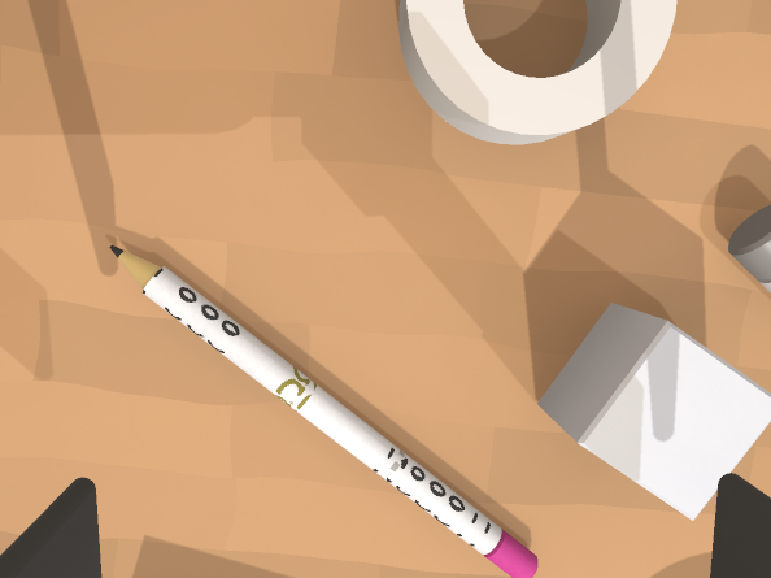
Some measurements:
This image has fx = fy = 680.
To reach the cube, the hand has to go right.
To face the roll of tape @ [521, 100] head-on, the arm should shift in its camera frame up.
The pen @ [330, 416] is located 4.4cm from the end effector's fingertips.
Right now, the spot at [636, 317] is 7.0cm from the gripper tips.
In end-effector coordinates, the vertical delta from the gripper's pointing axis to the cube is 1.7cm up.
